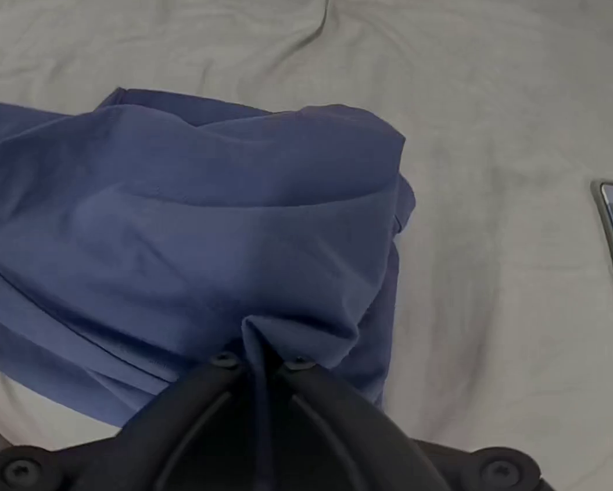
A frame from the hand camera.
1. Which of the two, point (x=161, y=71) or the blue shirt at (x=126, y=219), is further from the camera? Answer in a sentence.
Point (x=161, y=71) is more distant.
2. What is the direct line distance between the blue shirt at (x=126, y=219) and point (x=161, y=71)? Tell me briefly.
Roughly 5.5 inches.
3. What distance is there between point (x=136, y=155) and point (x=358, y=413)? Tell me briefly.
About 5.6 inches, straight-line.
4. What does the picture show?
A dark gripper is pinching a fold of crumpled blue fabric that lies on a wrinkled, pale greyish-beige cloth surface, with the edge of another object just visible at the right.
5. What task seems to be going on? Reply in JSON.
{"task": "handling a piece of cloth, possibly folding or picking it up", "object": "blue fabric"}
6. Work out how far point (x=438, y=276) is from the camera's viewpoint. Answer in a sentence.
It's roughly 6.3 inches from the lens.
